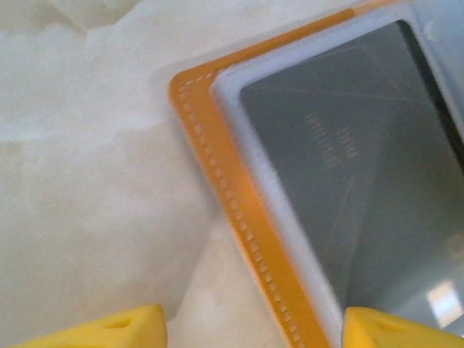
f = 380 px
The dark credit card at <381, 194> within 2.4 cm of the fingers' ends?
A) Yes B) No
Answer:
B
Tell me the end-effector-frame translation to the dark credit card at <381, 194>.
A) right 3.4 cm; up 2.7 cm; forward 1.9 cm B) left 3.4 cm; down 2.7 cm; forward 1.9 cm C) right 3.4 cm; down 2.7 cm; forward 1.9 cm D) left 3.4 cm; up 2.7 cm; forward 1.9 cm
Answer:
A
